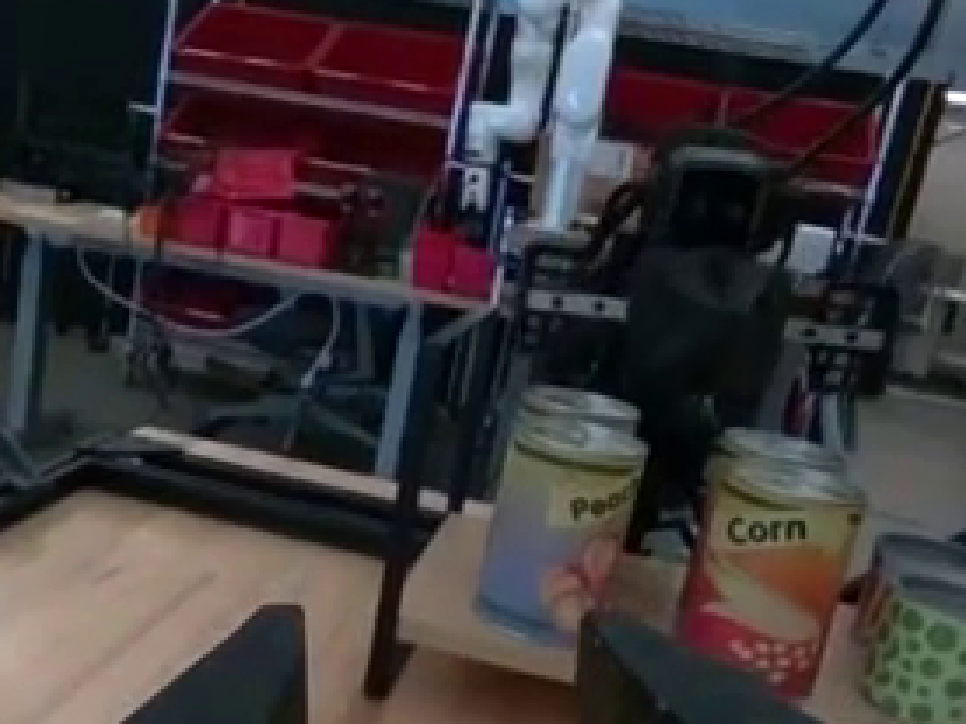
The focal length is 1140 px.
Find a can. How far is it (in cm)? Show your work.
Pixel: (785, 512)
Edges: (699, 552), (834, 590)
Span in the image = sqrt((834 - 699)**2 + (590 - 552)**2) = 140 px
True span ~ 6.3 cm
Depth = focal length * true span / span in the image = 1140 * 6.3 / 140 = 51.3 cm
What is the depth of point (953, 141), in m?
4.772
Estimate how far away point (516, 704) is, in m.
0.594
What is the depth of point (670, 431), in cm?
67.9
